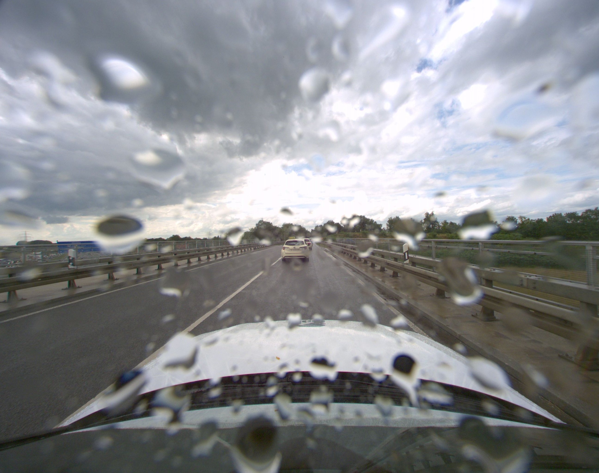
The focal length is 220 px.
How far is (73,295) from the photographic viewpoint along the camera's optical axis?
6072 mm

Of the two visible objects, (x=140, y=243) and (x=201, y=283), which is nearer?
(x=201, y=283)

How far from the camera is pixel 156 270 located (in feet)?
35.1

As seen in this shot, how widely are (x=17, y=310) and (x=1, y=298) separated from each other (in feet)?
5.88

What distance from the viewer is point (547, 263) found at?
7168 centimetres

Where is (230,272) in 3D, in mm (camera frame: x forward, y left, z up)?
(10026, 3294, -1660)

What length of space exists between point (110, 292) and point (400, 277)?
8.89m

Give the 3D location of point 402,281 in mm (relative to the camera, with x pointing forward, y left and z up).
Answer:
(6764, -2985, -1391)

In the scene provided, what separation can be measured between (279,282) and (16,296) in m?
6.60

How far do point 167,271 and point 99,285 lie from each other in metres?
3.32

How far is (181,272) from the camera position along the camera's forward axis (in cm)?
1028

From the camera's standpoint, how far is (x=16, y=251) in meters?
7.94

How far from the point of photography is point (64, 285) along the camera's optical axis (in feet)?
23.8

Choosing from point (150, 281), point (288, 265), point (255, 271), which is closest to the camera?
point (150, 281)

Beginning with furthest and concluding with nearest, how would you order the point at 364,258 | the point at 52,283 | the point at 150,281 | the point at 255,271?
the point at 364,258
the point at 255,271
the point at 150,281
the point at 52,283

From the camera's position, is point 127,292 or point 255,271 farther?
point 255,271

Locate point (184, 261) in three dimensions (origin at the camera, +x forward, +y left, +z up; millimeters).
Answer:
(14689, 7791, -1694)

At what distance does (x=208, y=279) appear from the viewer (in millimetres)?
8338

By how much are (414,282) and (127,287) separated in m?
8.92

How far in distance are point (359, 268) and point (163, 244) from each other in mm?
13932

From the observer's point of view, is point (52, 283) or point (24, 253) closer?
point (52, 283)

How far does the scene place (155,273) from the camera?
960cm

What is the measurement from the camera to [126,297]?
5.93m
